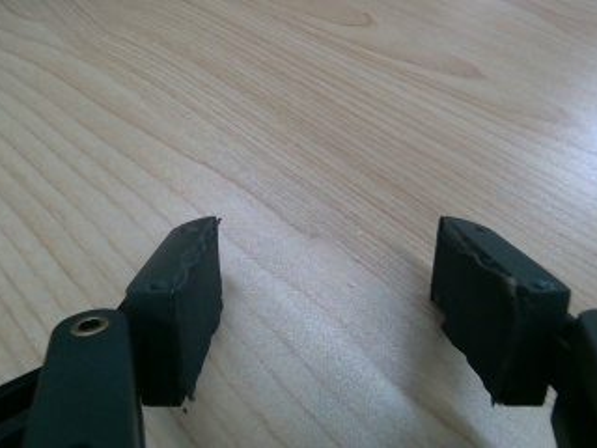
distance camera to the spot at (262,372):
10.0 cm
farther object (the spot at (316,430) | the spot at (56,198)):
the spot at (56,198)
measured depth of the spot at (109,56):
15.9 cm
